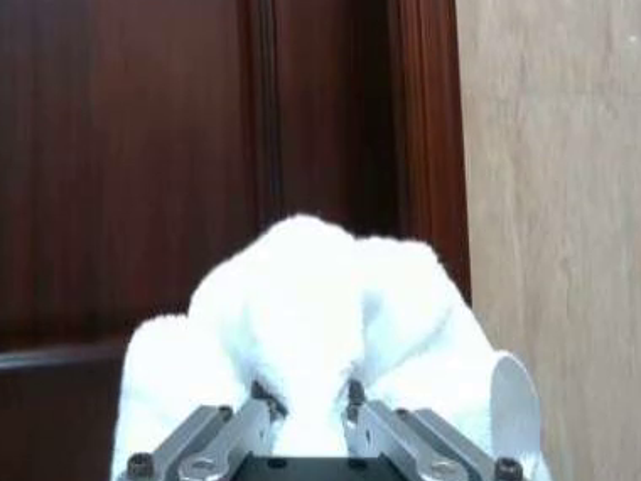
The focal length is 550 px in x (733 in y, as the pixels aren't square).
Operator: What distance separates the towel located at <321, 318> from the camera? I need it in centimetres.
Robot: The towel located at <321, 318> sits about 19.7 centimetres away.
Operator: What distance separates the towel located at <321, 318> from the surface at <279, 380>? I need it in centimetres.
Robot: Straight line: 2.3 centimetres.
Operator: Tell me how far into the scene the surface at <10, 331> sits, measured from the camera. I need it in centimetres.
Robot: The depth is 61.3 centimetres.
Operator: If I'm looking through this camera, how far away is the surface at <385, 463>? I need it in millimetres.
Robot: The depth is 157 millimetres.
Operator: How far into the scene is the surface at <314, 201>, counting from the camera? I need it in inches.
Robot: The camera is 28.3 inches from the surface at <314, 201>.
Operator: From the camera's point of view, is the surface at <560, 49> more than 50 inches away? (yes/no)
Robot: No.
